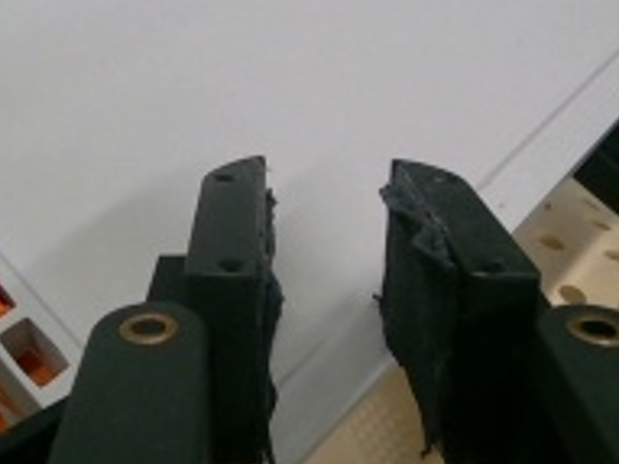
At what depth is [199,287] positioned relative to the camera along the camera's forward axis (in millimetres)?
74

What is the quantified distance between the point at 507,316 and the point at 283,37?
0.292ft

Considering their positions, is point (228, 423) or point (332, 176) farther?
point (332, 176)

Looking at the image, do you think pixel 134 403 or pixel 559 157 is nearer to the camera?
pixel 134 403

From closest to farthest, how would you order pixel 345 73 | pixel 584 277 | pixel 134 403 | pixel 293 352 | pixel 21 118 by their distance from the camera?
pixel 134 403
pixel 293 352
pixel 21 118
pixel 345 73
pixel 584 277

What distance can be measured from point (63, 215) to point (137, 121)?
24 mm

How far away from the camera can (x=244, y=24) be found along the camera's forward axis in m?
0.145

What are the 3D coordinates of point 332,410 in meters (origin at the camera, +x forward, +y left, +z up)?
(0.091, -0.003, -0.023)

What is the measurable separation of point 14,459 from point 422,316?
0.047 m

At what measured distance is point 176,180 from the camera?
4.35 inches

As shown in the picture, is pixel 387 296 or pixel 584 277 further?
pixel 584 277

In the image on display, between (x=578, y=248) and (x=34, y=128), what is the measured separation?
0.211 meters

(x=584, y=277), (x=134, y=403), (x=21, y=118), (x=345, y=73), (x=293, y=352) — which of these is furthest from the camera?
(x=584, y=277)

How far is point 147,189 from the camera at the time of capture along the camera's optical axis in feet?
0.352

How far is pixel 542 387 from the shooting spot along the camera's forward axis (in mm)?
73

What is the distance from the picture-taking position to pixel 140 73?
0.132 meters

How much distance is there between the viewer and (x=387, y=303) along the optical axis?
0.098 meters

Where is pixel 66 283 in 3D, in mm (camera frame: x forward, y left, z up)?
(97, 34, -7)

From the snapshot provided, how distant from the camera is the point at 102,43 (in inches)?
5.26

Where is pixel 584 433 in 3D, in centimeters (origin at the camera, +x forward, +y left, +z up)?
(6.3, -2.4, -1.7)

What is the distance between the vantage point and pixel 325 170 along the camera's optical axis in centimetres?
12.2
